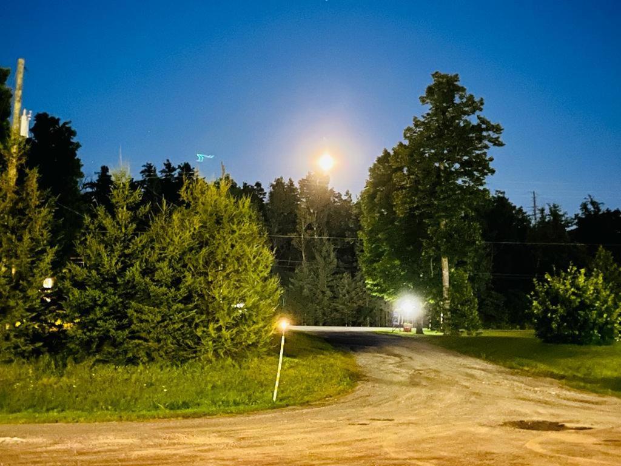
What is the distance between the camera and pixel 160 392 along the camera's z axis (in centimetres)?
1592

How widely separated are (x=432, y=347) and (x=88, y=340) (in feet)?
62.2

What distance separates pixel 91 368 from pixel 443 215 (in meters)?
30.2

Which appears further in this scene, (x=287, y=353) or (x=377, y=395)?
(x=287, y=353)

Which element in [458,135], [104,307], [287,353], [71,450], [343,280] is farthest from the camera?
[343,280]

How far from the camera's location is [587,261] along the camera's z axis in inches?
2247

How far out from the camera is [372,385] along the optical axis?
1917cm

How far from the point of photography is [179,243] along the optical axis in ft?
62.3

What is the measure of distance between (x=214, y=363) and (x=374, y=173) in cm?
3897

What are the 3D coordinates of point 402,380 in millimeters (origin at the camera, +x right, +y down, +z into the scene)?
(3160, 5058, 20250)

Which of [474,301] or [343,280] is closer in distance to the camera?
[474,301]

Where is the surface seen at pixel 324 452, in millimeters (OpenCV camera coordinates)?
(225, 3456, 9281)

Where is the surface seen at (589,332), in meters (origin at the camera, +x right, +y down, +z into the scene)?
(12.66, 4.52, 26.70)

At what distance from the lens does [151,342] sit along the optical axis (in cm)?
1823

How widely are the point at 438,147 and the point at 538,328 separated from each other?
18.2 metres

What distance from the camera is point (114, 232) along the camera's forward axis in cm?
1864

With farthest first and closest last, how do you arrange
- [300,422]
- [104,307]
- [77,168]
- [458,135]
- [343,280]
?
[343,280] > [458,135] > [77,168] > [104,307] > [300,422]

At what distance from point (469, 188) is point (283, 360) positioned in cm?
2563

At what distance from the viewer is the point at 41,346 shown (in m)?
18.4

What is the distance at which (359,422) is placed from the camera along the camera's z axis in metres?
12.5

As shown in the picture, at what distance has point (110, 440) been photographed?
10023 millimetres

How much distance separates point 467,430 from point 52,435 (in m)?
7.75

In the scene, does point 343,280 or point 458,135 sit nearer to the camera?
point 458,135
